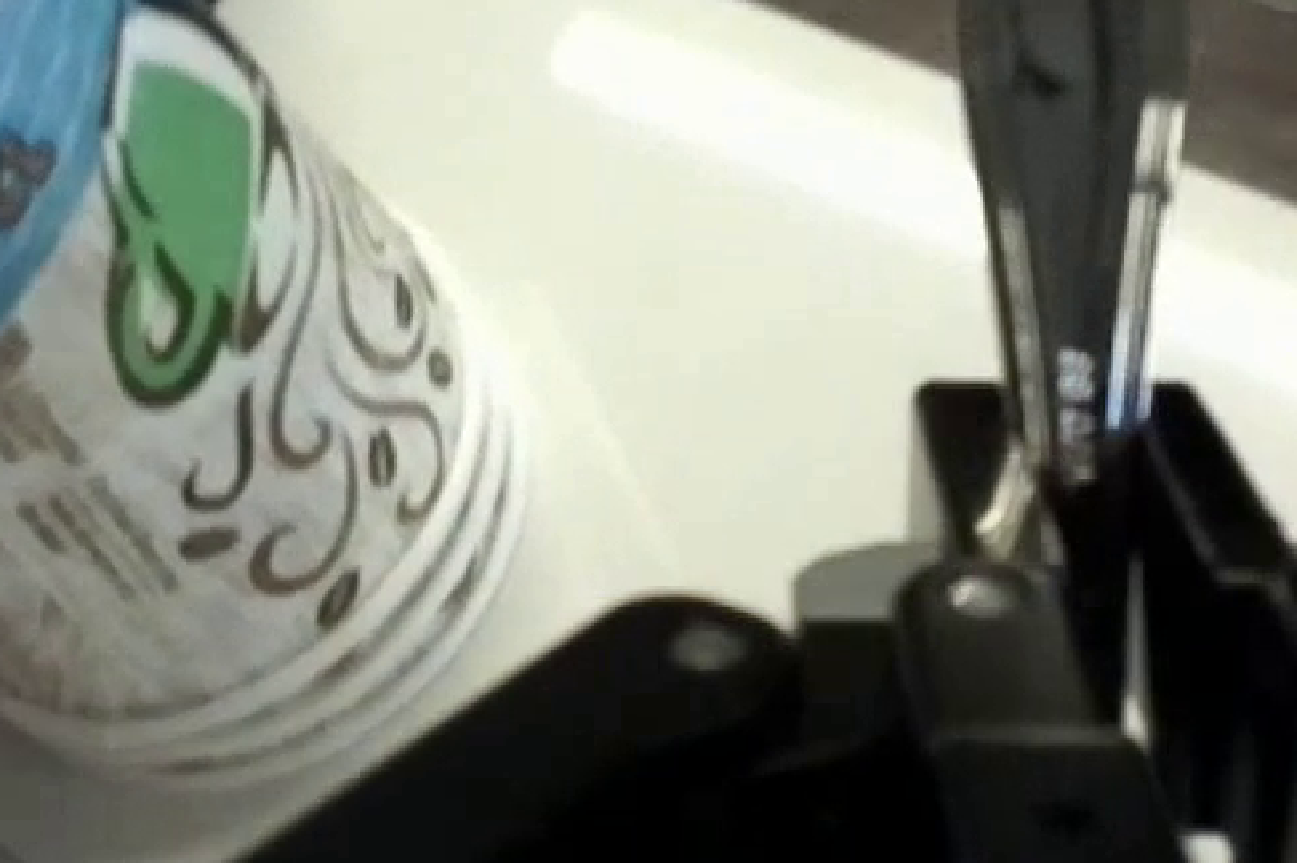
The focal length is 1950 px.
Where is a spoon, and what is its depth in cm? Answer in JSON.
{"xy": [1077, 99], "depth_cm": 16.2}
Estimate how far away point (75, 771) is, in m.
0.278
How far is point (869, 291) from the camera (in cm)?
29.4
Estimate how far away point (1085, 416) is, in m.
0.162
